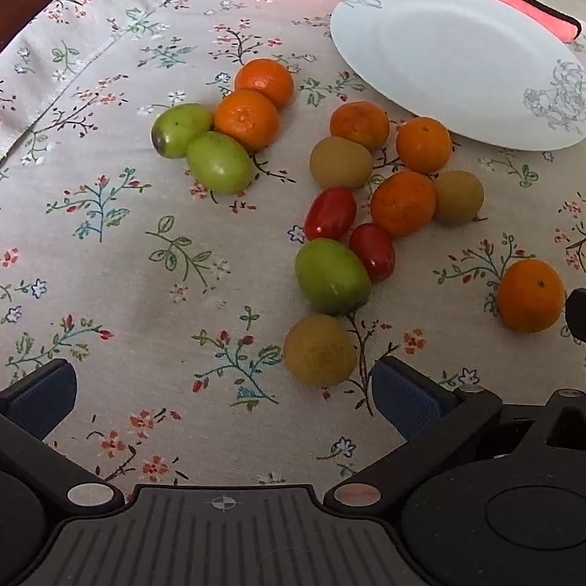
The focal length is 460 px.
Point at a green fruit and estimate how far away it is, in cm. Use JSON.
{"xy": [331, 275], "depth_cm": 18.0}
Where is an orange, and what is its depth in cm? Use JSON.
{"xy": [530, 297], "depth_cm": 16.4}
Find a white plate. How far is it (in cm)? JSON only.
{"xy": [453, 55], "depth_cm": 27.6}
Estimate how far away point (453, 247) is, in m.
0.20
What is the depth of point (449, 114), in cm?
23.5
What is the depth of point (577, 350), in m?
0.17
